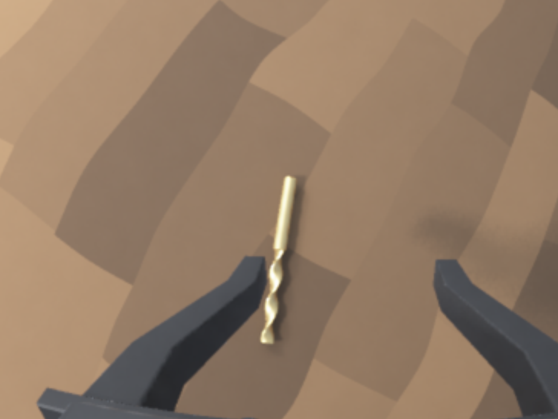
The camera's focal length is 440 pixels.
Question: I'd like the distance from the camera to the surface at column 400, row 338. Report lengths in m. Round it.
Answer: Approximately 0.22 metres.

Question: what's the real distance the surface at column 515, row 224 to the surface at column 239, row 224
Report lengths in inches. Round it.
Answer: Approximately 7 inches.

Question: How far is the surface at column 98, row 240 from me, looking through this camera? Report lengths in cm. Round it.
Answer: Approximately 22 centimetres.

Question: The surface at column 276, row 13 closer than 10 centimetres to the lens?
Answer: No.

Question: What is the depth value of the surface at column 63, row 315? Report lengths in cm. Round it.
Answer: Approximately 21 centimetres.

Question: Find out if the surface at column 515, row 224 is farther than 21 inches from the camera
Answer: No.

